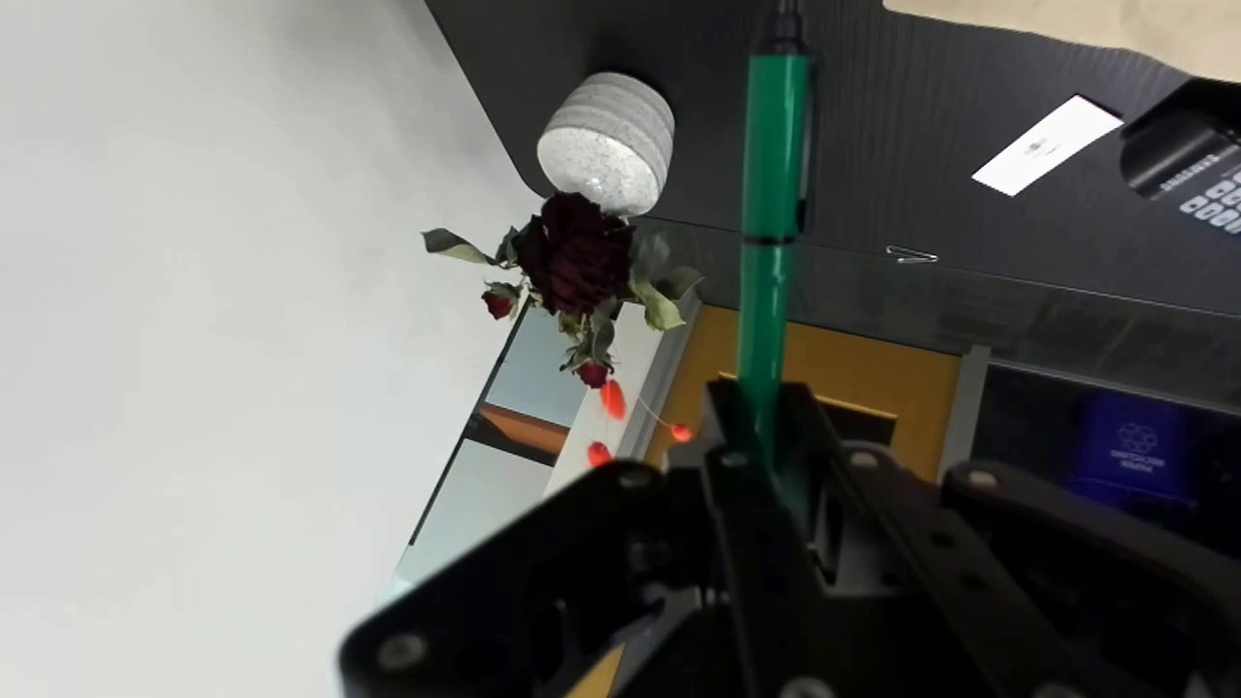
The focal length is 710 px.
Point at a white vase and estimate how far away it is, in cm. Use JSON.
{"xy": [605, 143], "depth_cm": 37.8}
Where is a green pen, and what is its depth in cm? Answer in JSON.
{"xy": [781, 56], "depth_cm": 13.7}
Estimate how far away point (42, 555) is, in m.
0.403
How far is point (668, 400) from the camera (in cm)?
231.4
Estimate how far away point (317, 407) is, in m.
0.565
